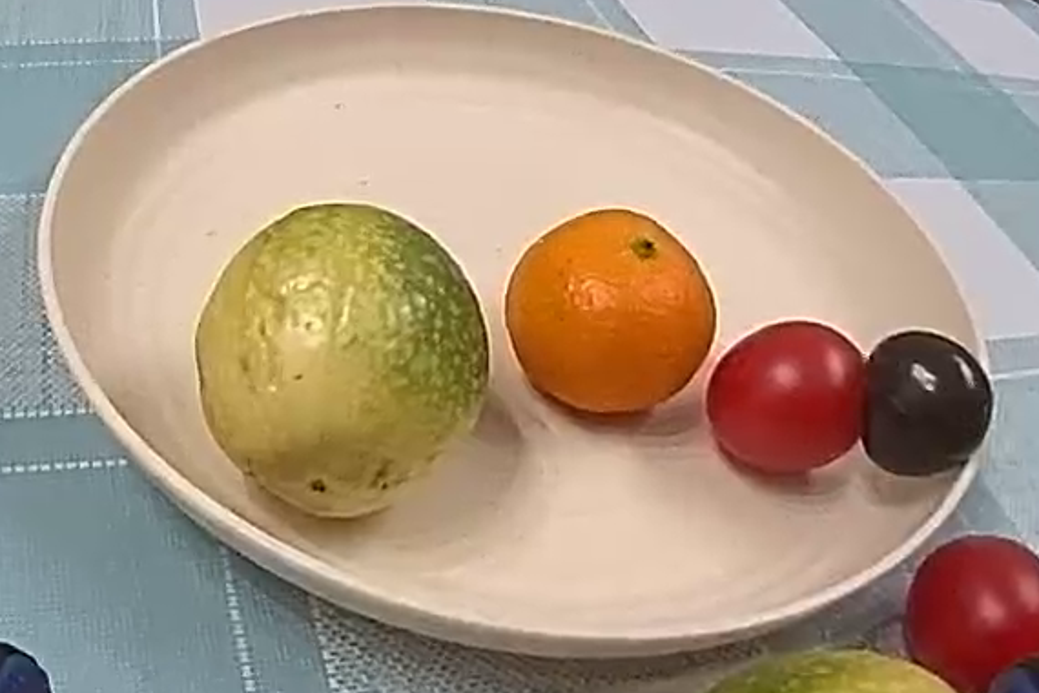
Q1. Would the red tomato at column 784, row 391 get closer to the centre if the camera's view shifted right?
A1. yes

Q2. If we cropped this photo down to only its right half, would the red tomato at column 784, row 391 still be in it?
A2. yes

